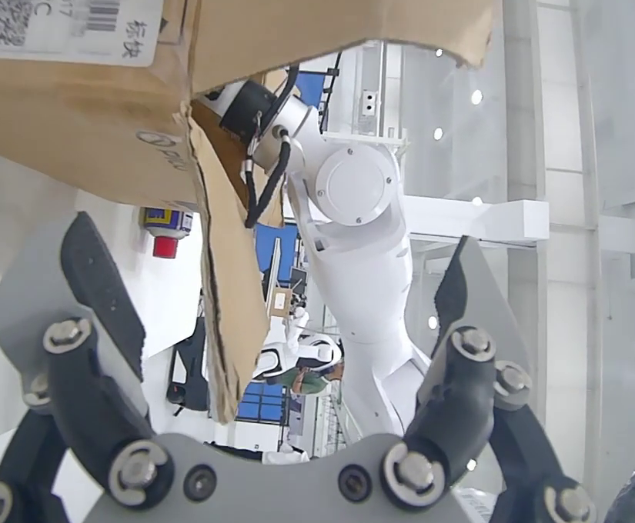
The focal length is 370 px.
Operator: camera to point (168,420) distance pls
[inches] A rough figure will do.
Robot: It's 116 inches away.
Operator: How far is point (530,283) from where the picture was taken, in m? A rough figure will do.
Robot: Maybe 5.65 metres.
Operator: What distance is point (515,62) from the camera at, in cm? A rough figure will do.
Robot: Depth: 558 centimetres.
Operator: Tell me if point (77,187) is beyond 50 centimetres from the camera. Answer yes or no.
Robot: no
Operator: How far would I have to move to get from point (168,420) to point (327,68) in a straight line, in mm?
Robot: Roughly 3359 millimetres in a straight line.
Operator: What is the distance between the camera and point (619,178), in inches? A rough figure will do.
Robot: Point (619,178) sits about 190 inches away.
